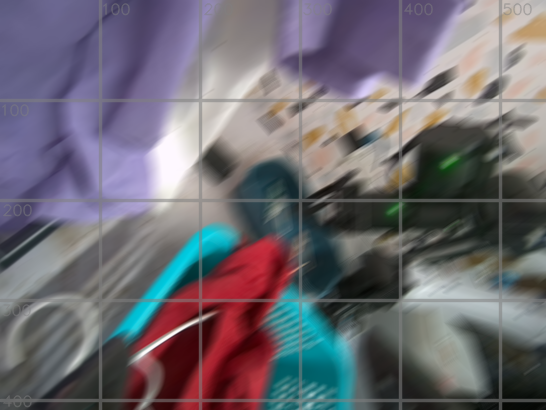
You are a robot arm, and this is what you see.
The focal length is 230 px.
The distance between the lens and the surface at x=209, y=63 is 0.234 metres.
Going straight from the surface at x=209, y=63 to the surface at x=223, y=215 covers 0.224 metres.
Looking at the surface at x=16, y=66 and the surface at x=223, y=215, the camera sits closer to the surface at x=16, y=66.
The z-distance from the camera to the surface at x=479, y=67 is 0.512 metres.
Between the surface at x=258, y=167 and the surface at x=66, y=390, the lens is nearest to the surface at x=66, y=390.
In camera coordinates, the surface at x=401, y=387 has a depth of 0.074 metres.
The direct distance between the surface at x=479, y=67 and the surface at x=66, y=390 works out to 0.713 metres.
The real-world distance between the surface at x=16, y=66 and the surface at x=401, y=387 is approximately 0.300 metres.
